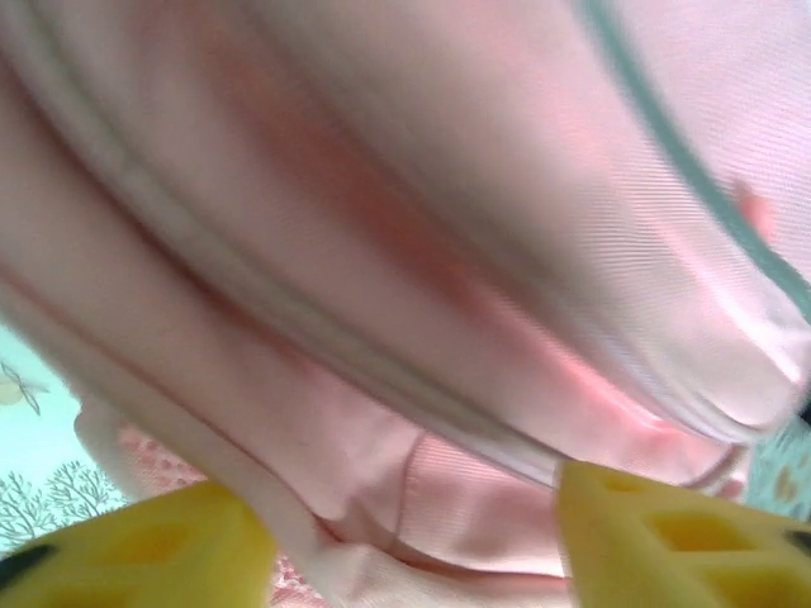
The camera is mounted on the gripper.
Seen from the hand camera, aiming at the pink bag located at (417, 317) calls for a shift up.
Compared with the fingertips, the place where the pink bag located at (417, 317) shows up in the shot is higher.
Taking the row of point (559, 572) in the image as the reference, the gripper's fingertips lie above it.
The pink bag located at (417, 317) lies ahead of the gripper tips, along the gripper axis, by 1.4 centimetres.
